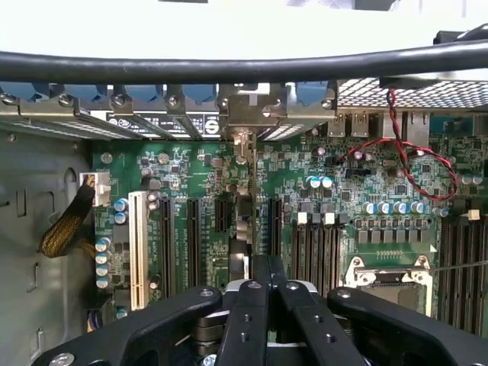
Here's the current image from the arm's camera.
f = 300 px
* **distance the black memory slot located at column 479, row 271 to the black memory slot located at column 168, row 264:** 25.5 cm
